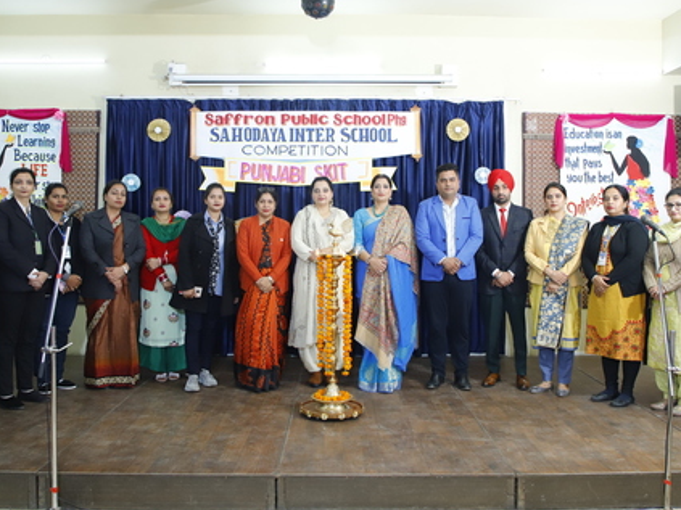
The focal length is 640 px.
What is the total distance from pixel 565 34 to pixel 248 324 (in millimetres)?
3591

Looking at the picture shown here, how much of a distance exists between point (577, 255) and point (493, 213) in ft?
2.07

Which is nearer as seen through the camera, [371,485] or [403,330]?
[371,485]

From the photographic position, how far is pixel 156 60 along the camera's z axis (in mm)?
5258

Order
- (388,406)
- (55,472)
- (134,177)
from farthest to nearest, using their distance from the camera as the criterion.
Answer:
(134,177), (388,406), (55,472)

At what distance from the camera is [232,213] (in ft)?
17.1

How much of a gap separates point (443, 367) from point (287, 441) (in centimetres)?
145

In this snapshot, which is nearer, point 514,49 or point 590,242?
point 590,242

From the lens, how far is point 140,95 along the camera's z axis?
5263 mm

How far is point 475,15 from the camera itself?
207 inches

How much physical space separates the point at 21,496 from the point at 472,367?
317 cm

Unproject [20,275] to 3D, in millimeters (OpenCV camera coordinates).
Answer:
(-1903, 123, 3800)

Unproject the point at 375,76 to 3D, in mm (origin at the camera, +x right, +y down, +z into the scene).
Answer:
(289, -1461, 5179)

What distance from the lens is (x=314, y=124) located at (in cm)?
519

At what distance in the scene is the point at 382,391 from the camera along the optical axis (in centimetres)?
421

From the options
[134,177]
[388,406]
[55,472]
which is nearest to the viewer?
[55,472]

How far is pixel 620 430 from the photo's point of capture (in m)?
3.47

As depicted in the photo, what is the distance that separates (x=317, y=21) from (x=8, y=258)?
305 cm

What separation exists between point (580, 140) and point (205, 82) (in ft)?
10.3

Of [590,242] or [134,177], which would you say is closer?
[590,242]

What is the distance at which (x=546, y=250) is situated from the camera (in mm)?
4140

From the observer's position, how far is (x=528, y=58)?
5319mm

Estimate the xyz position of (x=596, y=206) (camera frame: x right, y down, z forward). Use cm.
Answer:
(212, -40, 529)
